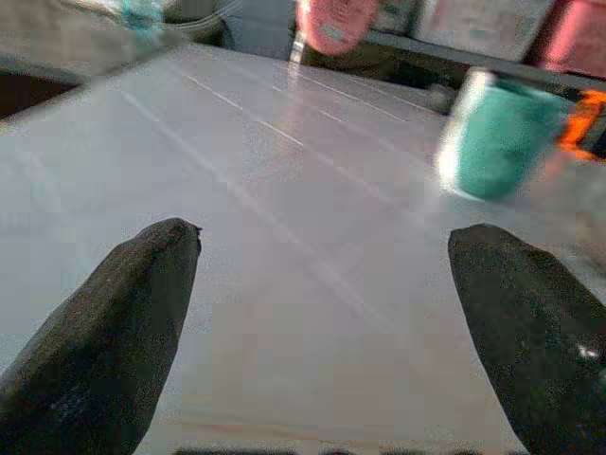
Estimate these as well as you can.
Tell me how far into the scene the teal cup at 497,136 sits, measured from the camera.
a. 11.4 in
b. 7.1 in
a
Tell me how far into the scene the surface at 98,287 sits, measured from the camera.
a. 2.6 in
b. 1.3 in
a
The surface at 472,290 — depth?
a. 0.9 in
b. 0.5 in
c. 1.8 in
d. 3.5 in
d
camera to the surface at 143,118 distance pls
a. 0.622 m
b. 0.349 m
b
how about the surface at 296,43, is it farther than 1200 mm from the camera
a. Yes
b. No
b
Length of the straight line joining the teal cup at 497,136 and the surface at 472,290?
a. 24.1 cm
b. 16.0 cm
a
